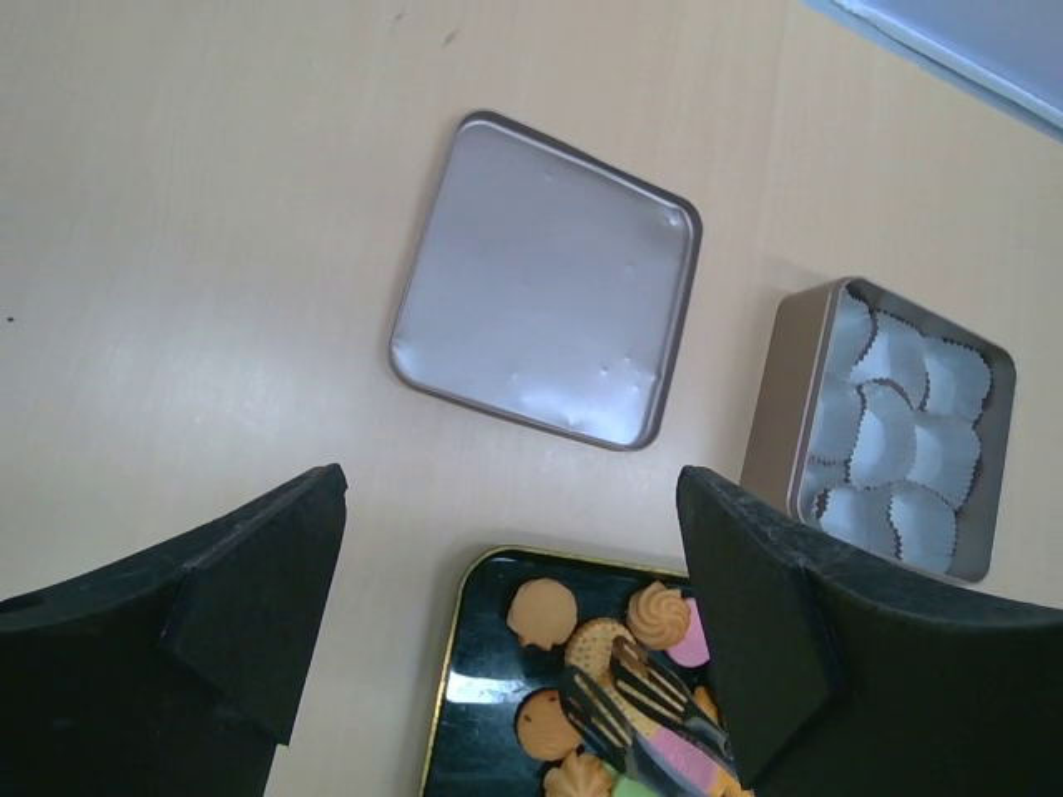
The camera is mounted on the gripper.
<question>Standing equally far from each, which of the metal tin at x=543, y=308 or the orange cookie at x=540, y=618 would call for the shorter focal length to fill the shot?
1. the orange cookie
2. the metal tin</question>
<answer>2</answer>
<question>If someone wrote a plus sign in front of their answer for the length of the metal tin at x=543, y=308 minus the length of the orange cookie, did they err?
1. no
2. yes</question>
<answer>1</answer>
